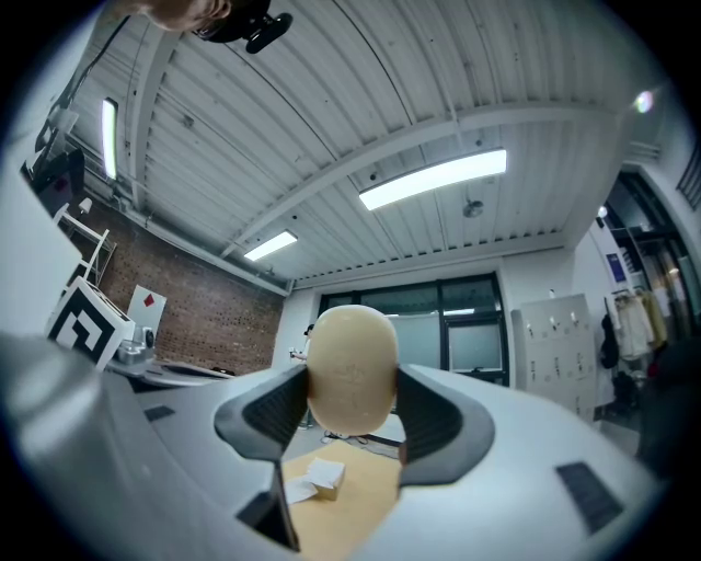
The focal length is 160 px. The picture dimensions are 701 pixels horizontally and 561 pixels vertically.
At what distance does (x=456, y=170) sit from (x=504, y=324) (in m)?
2.124

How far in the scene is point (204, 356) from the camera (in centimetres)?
234.3

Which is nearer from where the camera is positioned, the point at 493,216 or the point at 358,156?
the point at 358,156

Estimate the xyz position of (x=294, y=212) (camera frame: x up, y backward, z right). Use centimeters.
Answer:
(91.5, -194.9, -74.2)

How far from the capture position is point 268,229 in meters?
2.287

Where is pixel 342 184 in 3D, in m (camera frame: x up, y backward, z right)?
(1.019, -1.549, -0.102)

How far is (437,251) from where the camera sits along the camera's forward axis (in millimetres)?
2397

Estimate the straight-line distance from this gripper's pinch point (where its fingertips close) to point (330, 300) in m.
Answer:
3.763

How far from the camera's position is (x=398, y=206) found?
5.689 ft

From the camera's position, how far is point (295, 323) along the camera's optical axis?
11.887 feet

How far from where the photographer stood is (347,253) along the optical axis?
274.2 centimetres

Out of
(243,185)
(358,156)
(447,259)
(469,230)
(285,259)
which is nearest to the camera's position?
(358,156)

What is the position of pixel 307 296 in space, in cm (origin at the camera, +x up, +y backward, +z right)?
(-29.7, -375.8, -104.6)

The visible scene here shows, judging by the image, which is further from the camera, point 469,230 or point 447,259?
point 447,259

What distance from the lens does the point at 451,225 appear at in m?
1.852

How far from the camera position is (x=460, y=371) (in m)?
1.924

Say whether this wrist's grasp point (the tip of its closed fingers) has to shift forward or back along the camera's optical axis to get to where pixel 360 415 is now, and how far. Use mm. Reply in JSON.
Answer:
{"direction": "back", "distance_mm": 26}

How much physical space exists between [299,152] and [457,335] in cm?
296.9

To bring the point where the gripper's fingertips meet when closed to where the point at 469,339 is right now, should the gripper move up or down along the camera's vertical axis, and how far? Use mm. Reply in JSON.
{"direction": "down", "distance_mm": 749}

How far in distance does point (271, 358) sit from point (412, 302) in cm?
342.5

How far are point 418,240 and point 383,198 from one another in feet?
3.938

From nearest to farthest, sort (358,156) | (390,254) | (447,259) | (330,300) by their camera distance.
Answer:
(358,156)
(447,259)
(390,254)
(330,300)

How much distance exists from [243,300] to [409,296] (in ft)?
11.232

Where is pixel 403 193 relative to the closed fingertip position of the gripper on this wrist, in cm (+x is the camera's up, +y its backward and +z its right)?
(76.1, -106.5, 41.0)

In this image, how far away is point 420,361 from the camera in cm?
228.4

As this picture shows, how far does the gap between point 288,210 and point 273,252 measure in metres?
1.215

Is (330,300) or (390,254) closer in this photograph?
(390,254)
